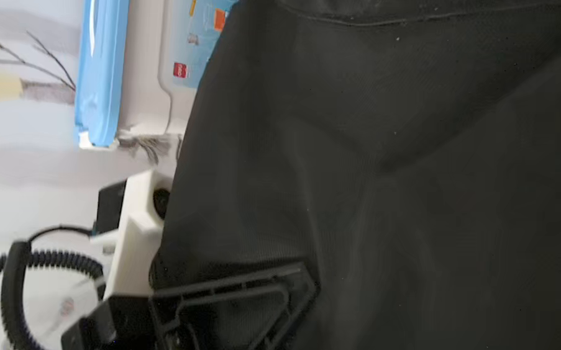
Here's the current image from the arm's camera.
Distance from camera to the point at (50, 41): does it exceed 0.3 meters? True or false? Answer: True.
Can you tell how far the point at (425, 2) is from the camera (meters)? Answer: 0.137 meters.
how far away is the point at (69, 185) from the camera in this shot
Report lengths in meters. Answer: 0.675 meters.
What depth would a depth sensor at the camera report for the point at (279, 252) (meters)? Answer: 0.182 meters.
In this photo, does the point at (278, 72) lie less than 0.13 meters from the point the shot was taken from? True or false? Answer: False.
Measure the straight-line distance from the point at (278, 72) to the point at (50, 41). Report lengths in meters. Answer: 0.603 meters.
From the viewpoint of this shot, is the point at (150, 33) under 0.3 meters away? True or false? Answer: False.
